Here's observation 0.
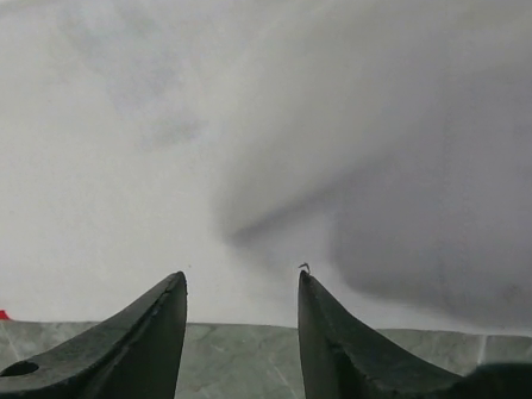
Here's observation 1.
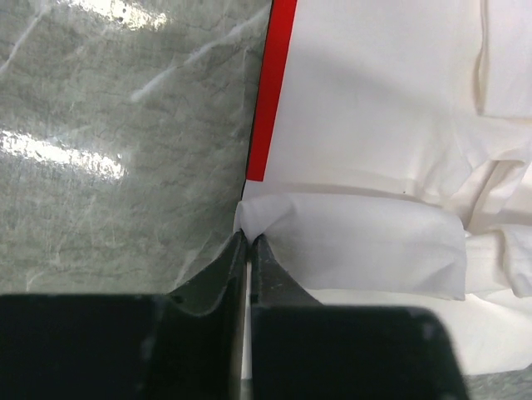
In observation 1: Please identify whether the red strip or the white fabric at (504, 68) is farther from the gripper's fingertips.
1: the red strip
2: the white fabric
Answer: 2
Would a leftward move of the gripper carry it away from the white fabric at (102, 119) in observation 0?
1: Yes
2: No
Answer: 2
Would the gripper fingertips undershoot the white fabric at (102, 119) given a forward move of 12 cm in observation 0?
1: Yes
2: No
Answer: 2
